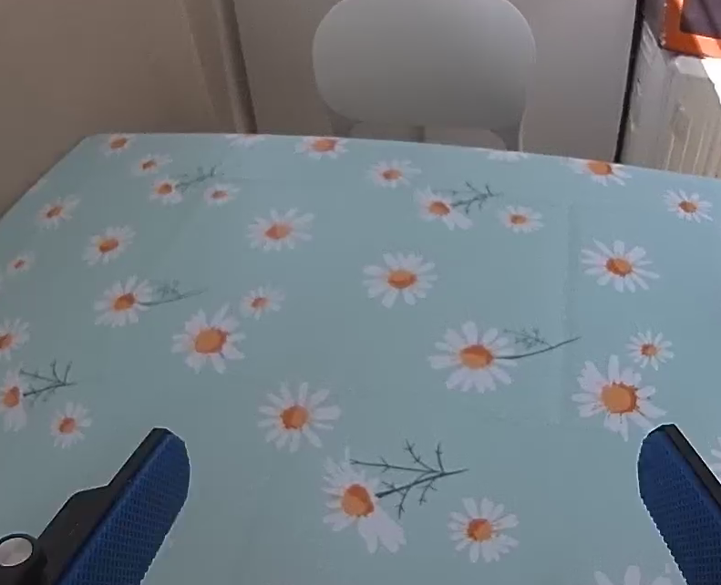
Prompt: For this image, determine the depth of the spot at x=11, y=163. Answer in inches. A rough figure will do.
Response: It's roughly 24 in from the lens.

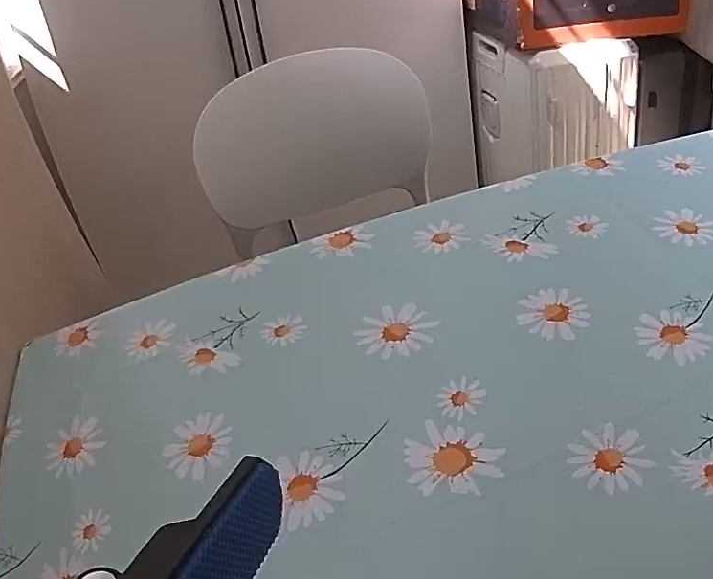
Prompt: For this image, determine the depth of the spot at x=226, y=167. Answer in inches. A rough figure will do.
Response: It's roughly 37 in from the lens.

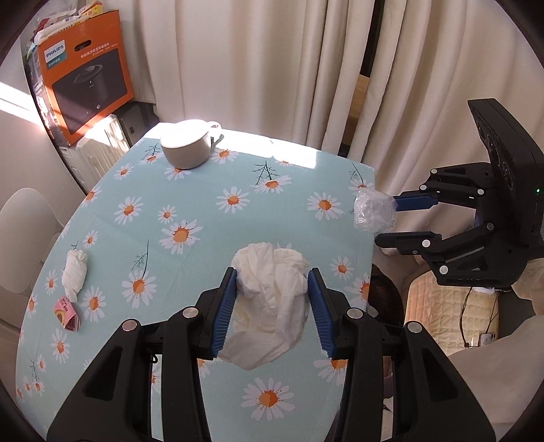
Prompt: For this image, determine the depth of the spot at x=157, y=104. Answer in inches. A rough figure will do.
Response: It's roughly 34 in from the lens.

